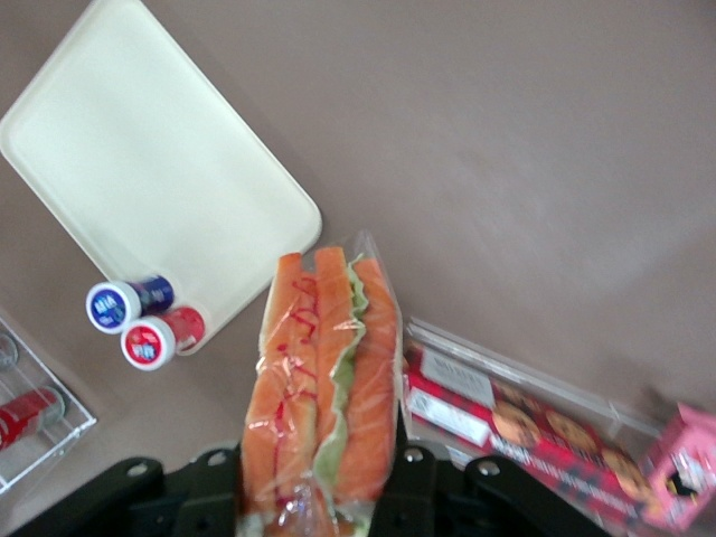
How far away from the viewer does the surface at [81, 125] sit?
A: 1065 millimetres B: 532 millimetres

B

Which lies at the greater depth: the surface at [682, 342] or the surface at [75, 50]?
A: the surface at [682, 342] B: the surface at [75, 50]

B

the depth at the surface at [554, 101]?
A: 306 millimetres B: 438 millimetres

B

